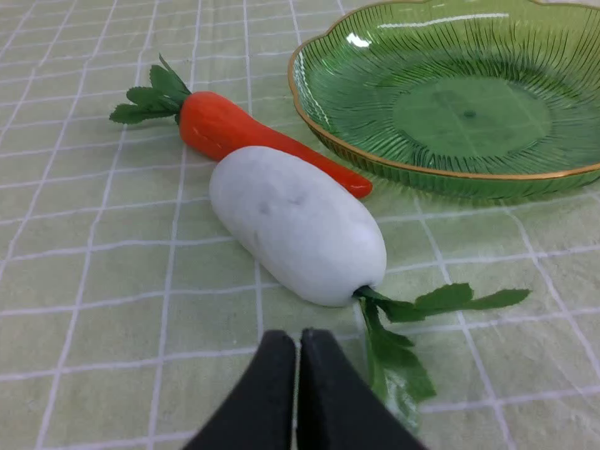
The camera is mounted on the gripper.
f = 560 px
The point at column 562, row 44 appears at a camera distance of 16.8 inches.
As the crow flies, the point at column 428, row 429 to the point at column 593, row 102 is 10.7 inches.
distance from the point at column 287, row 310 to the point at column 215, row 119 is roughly 5.6 inches
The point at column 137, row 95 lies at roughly 15.4 inches from the camera.
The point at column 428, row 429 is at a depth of 9.1 inches.
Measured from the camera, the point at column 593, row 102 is 15.3 inches away.
